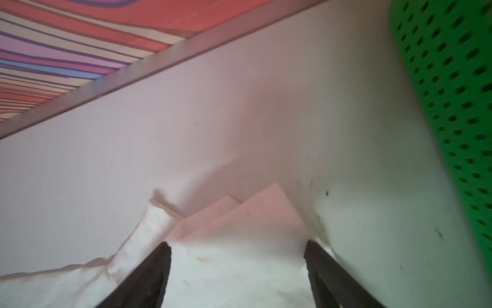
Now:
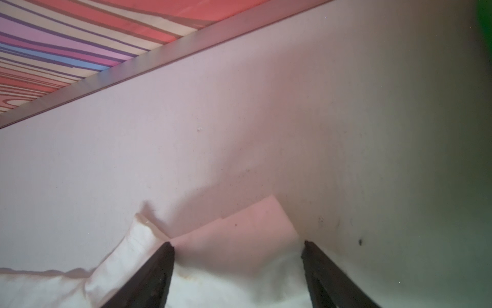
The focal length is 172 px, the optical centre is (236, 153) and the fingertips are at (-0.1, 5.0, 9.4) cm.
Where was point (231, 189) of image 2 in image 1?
[230, 169]
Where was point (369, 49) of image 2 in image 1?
[323, 52]
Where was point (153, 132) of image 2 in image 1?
[155, 130]
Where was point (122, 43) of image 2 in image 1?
[116, 53]
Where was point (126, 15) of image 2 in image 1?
[121, 29]
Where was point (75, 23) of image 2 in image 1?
[73, 37]
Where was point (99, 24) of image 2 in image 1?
[95, 37]
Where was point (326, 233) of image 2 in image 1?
[303, 191]
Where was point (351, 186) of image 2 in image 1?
[318, 155]
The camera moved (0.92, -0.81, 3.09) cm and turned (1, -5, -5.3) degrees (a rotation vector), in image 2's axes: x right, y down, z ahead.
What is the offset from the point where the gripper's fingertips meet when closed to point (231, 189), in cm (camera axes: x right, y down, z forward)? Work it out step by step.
Same point in image 1: (230, 169)
Lens distortion: small, but non-square pixels can throw off triangulation
Depth: about 12.3 cm
Right of the camera: about -0.4 cm
Down from the camera: about 2.4 cm
Offset = (right, down, depth) - fingertips = (-0.4, 2.4, 12.3) - (-0.1, 5.0, 9.4) = (-0.3, -2.6, 2.9) cm
Between the fingers? no
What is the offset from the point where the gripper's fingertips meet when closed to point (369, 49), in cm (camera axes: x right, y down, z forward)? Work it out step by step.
Same point in image 1: (323, 52)
Lens distortion: small
Without the rotation = (323, 52) rotated by (-1, 5, 5.3) degrees = (351, 60)
Disparity in x = 351 - 369 = -18 px
Pixels from centre = 351 - 236 = 115 px
Depth = (focal length * move right - pixels from centre * move ahead) / disparity = (172 * 0.92 - 115 * 3.09) / (-18) = (158.24 - 355.35) / (-18) = -197.11 / (-18) = 11.0 cm
Right of the camera: about 8.5 cm
Down from the camera: about -6.2 cm
Offset = (right, down, depth) - fingertips = (8.5, -6.2, 11.0) - (-0.1, 5.0, 9.4) = (8.6, -11.2, 1.6) cm
Between the fingers? no
